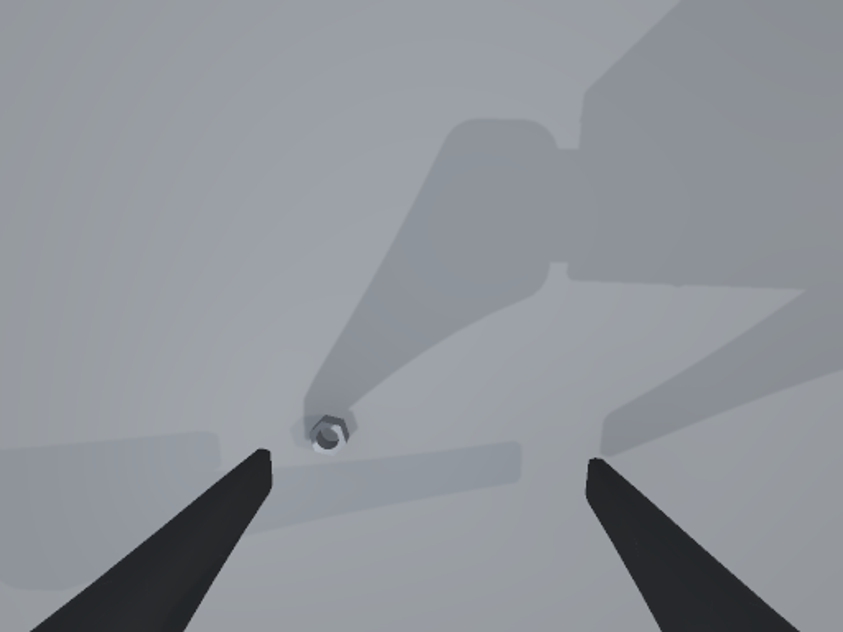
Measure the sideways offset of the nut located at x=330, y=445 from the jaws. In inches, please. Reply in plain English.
Centering the tool tip on the nut located at x=330, y=445 calls for a sideways translation of 1.1in to the left.

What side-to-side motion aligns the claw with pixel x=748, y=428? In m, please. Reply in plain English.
The lateral move that lines the hand up with pixel x=748, y=428 is 0.090m to the right.

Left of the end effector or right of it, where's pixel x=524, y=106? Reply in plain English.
Pixel x=524, y=106 lies to the gripper's right.

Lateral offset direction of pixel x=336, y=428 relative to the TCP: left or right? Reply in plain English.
From the hand's current position, pixel x=336, y=428 is to the left.

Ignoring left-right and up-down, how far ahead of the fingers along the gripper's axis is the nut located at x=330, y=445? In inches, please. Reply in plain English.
Ignoring sideways offset, the nut located at x=330, y=445 is ahead of the fingertips along the tool axis by 0.5in.

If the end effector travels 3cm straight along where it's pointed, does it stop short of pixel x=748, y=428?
no

